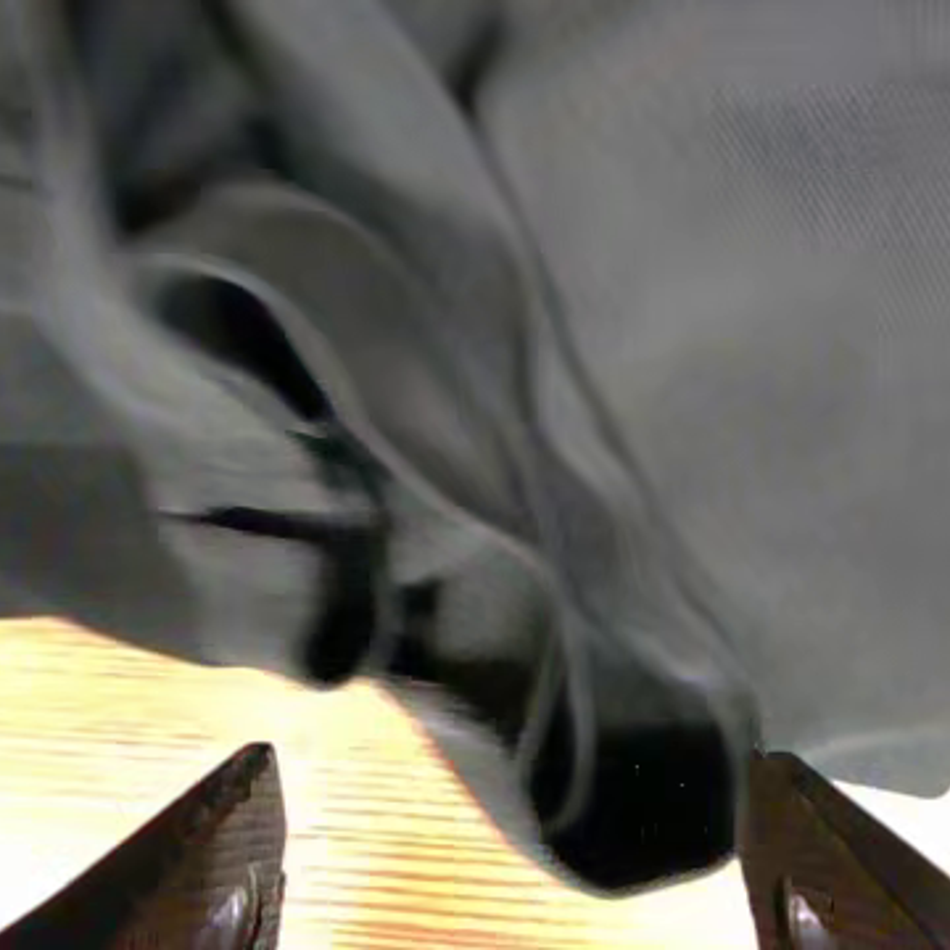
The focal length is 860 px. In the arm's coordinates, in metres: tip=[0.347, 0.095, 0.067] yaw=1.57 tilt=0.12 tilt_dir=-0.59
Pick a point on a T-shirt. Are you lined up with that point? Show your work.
T-shirt: at (803, 344)
Where the gripper would land: (552, 530)
Gap right in the picture ~ 0.037 m
Gap up in the picture ~ 0.030 m
Picture right, in the arm's axes = (cos(yaw), sin(yaw)) = (cos(1.57), sin(1.57)) = (0.001, 1.000)
Picture up, in the arm's axes = (-sin(yaw), cos(yaw)) = (-1.000, 0.001)
Move = gap right * picture right + gap up * picture up = 0.037 * (0.001, 1.000) + 0.030 * (-1.000, 0.001) = (-0.030, 0.037) m
New position = tip + move = (0.347, 0.095) + (-0.030, 0.037) = (0.317, 0.132) m
Length of the move = sqrt((-0.030)**2 + 0.037**2) = 0.048 m
Lined up (within 0.02 m)? 0.048 >= 0.02, so no
